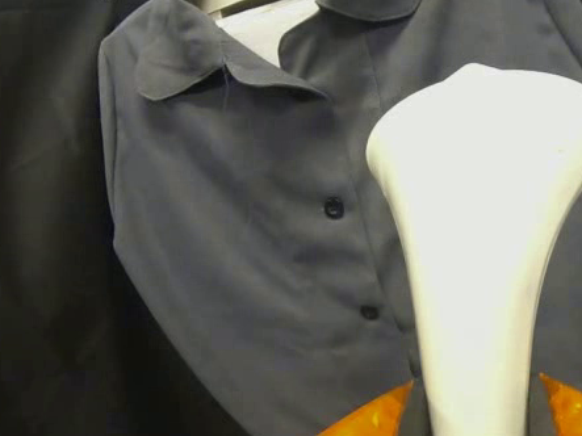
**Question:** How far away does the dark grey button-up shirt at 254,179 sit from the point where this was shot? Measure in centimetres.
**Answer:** The depth is 35.0 cm.

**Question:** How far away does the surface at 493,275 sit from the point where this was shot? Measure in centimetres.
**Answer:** The depth is 11.4 cm.

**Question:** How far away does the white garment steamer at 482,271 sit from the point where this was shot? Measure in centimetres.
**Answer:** The depth is 11.5 cm.

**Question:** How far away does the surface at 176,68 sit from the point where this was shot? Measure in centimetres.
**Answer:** The depth is 34.2 cm.

